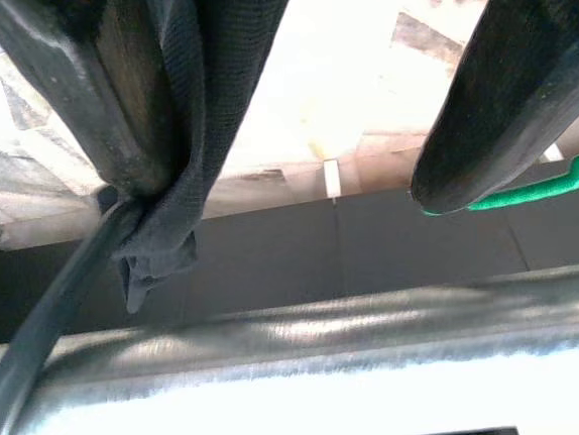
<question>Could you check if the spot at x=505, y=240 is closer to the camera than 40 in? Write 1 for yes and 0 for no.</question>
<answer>1</answer>
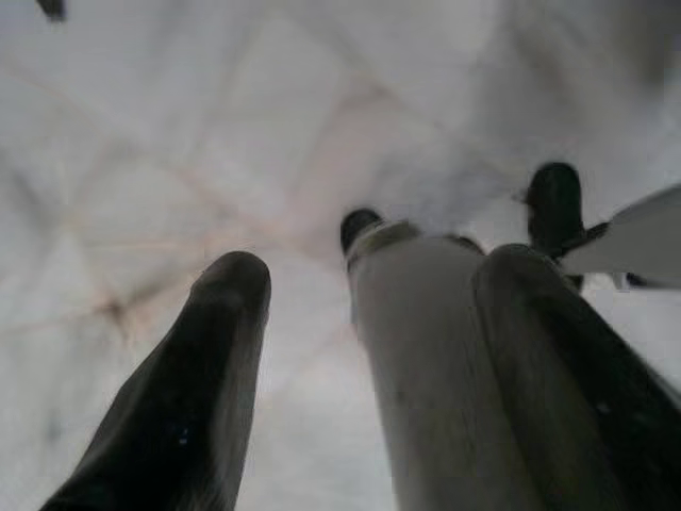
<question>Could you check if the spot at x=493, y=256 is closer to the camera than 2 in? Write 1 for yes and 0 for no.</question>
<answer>0</answer>
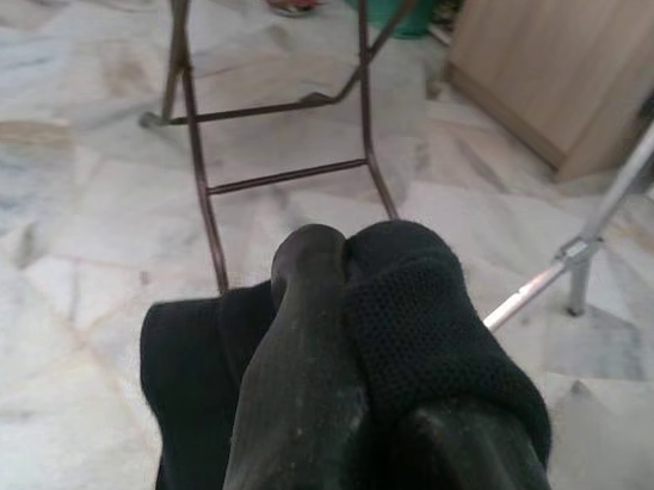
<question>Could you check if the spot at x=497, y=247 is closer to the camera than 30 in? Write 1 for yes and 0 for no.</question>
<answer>0</answer>
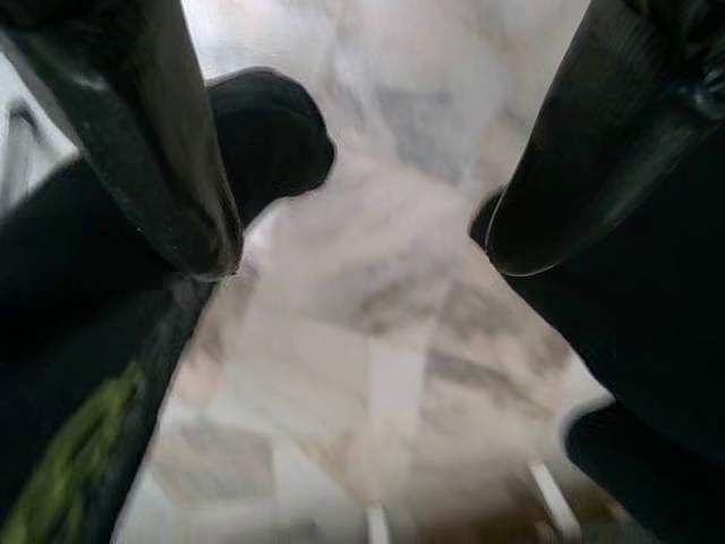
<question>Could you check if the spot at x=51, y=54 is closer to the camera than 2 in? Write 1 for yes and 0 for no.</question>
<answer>0</answer>
